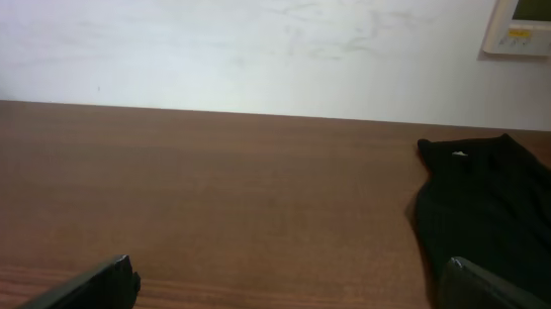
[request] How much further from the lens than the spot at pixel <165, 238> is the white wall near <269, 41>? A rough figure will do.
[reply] approximately 22 cm
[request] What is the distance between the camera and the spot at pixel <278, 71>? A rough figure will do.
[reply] approximately 59 cm
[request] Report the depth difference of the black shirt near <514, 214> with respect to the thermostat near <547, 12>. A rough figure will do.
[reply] approximately -13 cm
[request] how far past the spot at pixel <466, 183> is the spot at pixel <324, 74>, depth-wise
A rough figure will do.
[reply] approximately 15 cm
